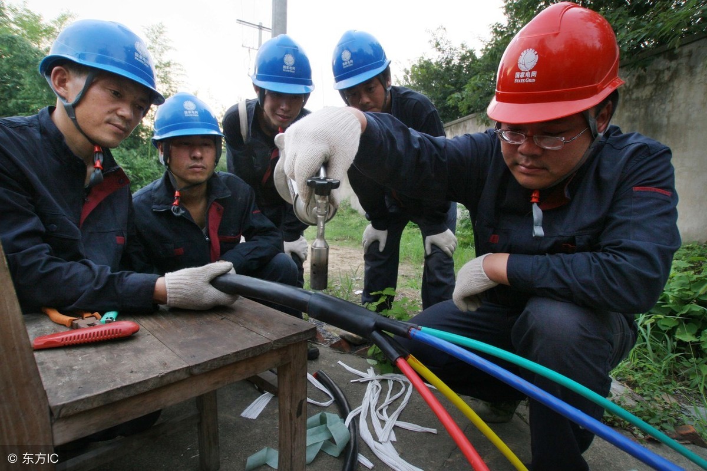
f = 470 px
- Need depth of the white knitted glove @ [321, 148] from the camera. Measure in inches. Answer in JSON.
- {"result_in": 38.1}
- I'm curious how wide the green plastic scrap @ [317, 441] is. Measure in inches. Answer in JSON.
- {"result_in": 3.7}
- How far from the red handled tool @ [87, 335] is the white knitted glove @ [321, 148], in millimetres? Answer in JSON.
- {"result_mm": 547}
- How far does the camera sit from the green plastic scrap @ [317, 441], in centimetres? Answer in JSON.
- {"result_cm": 117.2}
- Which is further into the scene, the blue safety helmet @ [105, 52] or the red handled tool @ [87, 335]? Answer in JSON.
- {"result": "blue safety helmet"}
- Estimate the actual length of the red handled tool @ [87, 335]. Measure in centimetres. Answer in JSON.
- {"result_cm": 18.8}
